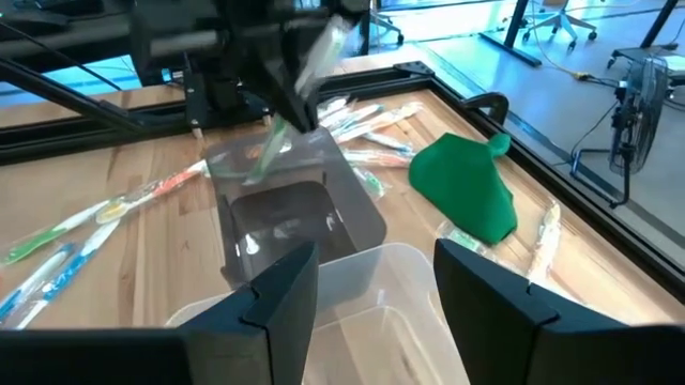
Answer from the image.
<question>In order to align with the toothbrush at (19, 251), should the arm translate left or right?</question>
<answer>I'd say left.</answer>
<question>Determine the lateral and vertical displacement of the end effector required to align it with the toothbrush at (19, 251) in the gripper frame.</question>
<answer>Move the gripper 0.352 m left and 0.126 m down.</answer>
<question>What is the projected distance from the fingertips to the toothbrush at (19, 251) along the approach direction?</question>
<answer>The toothbrush at (19, 251) is 0.214 m ahead.</answer>
